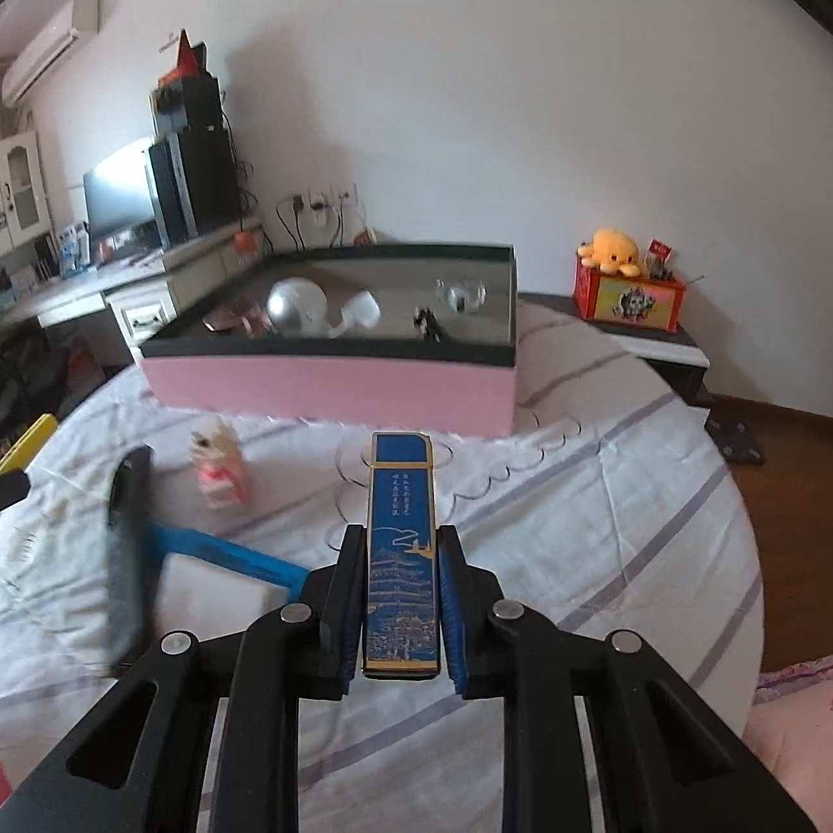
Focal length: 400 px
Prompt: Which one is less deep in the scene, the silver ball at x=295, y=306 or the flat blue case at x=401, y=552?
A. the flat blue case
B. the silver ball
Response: A

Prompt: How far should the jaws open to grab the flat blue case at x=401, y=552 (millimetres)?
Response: 18 millimetres

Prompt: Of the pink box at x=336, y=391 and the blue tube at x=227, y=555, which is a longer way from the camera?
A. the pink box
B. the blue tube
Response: A

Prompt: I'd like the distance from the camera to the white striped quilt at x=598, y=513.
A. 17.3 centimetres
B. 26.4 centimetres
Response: A

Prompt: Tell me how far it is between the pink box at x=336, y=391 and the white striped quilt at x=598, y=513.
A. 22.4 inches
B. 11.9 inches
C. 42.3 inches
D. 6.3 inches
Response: D

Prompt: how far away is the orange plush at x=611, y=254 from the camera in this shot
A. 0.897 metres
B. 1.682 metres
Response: A

